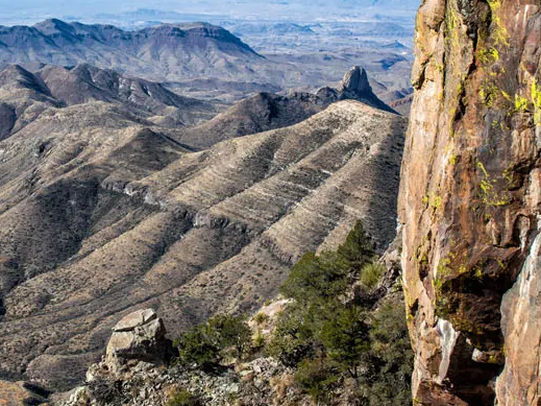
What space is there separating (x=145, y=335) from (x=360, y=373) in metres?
11.9

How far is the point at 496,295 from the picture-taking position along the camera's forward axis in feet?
89.5

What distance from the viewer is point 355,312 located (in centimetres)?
4035

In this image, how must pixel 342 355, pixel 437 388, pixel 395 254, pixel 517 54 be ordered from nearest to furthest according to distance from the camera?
pixel 517 54
pixel 437 388
pixel 342 355
pixel 395 254

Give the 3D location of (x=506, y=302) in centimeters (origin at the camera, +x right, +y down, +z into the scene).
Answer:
(816, 345, 2702)

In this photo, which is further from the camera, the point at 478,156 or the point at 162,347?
the point at 162,347

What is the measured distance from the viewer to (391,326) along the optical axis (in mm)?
38889

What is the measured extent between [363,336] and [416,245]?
10.4 m

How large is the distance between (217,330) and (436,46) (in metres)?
22.5

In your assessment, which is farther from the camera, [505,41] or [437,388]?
[437,388]

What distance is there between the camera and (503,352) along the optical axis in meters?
28.1

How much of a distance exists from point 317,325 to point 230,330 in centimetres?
671

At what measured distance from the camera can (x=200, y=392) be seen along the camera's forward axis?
125 feet

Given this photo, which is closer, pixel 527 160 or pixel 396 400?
pixel 527 160

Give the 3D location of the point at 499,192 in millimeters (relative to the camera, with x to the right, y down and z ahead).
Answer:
(7704, -427, 25881)

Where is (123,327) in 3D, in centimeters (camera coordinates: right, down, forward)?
(-872, 725, 4106)

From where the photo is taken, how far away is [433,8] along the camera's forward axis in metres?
30.1

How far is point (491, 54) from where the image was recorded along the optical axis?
25307 millimetres

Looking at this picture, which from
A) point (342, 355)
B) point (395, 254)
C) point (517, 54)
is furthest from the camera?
point (395, 254)

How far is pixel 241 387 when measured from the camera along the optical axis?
3833 cm

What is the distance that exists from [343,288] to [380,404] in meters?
9.93

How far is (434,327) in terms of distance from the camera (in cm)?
2960

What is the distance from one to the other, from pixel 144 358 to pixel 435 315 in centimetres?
1817
